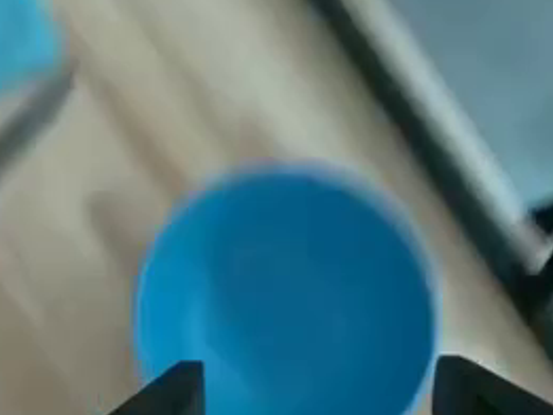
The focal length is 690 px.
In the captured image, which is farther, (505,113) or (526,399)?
(505,113)

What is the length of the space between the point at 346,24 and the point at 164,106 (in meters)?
0.123

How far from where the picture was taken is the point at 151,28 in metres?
0.420

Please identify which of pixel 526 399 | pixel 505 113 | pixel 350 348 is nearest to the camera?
pixel 526 399

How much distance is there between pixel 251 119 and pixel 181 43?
6.2 centimetres

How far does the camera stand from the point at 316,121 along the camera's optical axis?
427 millimetres

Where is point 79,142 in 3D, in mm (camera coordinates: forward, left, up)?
(396, 114, 37)

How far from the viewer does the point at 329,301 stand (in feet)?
1.257

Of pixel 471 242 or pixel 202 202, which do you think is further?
pixel 471 242

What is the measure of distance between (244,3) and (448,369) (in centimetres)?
36.8

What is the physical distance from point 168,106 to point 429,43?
42.93 inches

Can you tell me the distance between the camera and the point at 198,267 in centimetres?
37.1

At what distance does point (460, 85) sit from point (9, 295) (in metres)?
1.183

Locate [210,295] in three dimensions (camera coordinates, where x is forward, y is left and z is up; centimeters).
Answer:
(38.2, 3.7, -5.0)

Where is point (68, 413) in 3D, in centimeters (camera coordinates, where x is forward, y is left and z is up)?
(36.3, 11.4, -11.3)

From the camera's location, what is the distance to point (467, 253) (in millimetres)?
427

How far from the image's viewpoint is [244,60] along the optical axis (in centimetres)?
42.6

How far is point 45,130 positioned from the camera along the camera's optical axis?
39.3cm

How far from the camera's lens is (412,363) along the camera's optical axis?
13.41 inches

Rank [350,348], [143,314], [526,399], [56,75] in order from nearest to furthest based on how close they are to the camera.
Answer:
[526,399] < [143,314] < [350,348] < [56,75]

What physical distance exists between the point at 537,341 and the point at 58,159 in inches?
12.02

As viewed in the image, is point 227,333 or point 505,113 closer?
point 227,333

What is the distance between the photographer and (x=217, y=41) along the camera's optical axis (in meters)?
0.426
